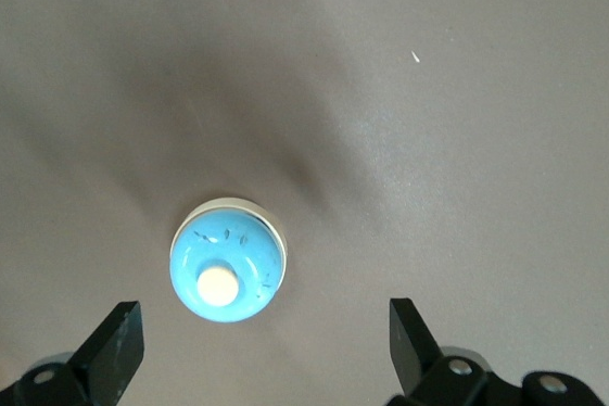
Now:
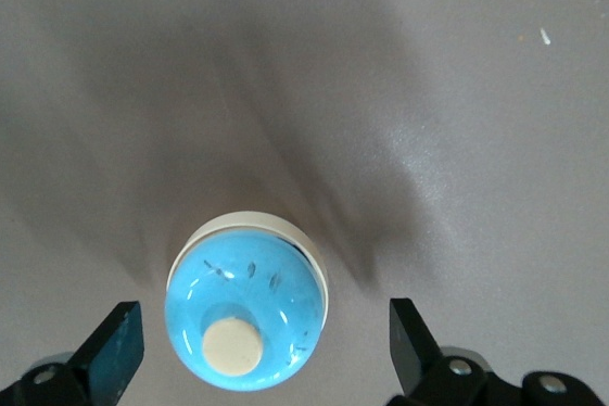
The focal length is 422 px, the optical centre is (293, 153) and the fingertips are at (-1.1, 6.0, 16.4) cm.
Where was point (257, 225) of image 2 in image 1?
[230, 205]
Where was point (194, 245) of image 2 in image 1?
[187, 224]
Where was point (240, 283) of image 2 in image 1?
[219, 244]
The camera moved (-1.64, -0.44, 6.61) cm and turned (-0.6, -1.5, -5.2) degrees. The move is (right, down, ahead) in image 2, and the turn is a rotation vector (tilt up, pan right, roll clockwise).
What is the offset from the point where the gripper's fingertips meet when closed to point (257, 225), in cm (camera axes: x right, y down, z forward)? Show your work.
Match in image 1: (230, 205)
Lens distortion: small
Corrected for the turn = (230, 205) rotated by (0.6, 1.5, 5.2) degrees = (237, 195)
Parallax in y = 195 − 225 = -30 px
Pixels from centre = 195 − 153 = 42 px
Depth = (focal length × move down − pixels from centre × move ahead) / parallax = (422 × (-0.44) − 42 × 6.61) / (-30) = (-185.68 − 277.62) / (-30) = -463.3 / (-30) = 15.4 cm
Right of the camera = (x − centre x) × depth / focal length = (257 − 293) × 15.4 / 422 = -1.3 cm
Down from the camera = (y − centre y) × depth / focal length = (225 − 153) × 15.4 / 422 = 2.6 cm
From the fingertips = (right, down, depth) − fingertips = (-1.3, 2.6, 15.4) − (-1.1, 6.0, 16.4) = (-0.2, -3.4, -1.0) cm
Between the fingers? no
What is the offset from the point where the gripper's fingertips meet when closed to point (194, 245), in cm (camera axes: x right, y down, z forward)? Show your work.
Match in image 1: (187, 224)
Lens distortion: small
Corrected for the turn = (187, 224) rotated by (0.6, 1.5, 5.2) degrees = (193, 210)
Parallax in y = 210 − 245 = -35 px
Pixels from centre = 210 − 153 = 57 px
Depth = (focal length × move down − pixels from centre × move ahead) / parallax = (422 × (-0.44) − 57 × 6.61) / (-35) = (-185.68 − 376.77) / (-35) = -562.45 / (-35) = 16.1 cm
Right of the camera = (x − centre x) × depth / focal length = (194 − 293) × 16.1 / 422 = -3.8 cm
Down from the camera = (y − centre y) × depth / focal length = (245 − 153) × 16.1 / 422 = 3.5 cm
From the fingertips = (right, down, depth) − fingertips = (-3.8, 3.5, 16.1) − (-1.1, 6.0, 16.4) = (-2.7, -2.5, -0.3) cm
Between the fingers? no
